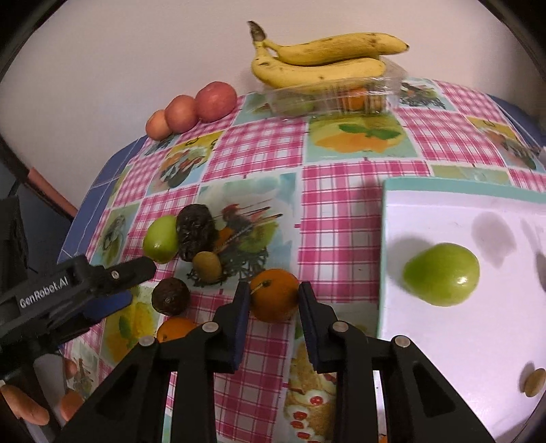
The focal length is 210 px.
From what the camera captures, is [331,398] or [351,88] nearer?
[331,398]

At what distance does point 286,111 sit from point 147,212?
23.2cm

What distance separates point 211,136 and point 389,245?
28.8 centimetres

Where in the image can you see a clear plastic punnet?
(386,92)

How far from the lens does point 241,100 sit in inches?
13.48

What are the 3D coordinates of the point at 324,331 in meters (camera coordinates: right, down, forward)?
(0.021, 0.039, 0.075)

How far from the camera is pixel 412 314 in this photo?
10.6 cm

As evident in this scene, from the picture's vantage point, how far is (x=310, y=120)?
0.233 meters

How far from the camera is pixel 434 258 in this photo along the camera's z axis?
0.090 meters

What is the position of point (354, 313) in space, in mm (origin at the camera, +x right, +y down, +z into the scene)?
(55, 53, 124)

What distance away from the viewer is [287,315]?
0.120m

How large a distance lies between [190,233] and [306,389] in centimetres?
15.6

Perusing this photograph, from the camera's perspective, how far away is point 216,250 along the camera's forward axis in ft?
0.613

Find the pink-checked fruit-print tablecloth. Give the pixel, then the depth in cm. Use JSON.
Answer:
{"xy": [341, 222], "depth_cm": 15.8}

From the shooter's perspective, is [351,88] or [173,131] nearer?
[351,88]

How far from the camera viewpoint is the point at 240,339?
76mm

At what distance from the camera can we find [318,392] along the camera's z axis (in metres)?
0.106

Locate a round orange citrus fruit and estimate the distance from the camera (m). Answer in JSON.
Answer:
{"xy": [274, 295], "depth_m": 0.116}

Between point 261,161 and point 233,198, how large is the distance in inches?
1.99

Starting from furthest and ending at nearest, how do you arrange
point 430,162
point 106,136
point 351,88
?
point 106,136 > point 351,88 > point 430,162
